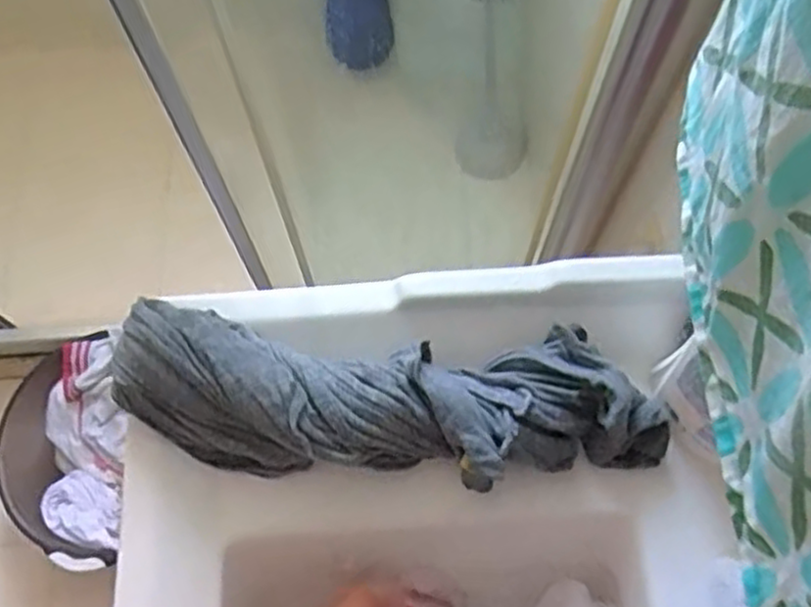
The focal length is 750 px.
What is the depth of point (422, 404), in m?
0.468
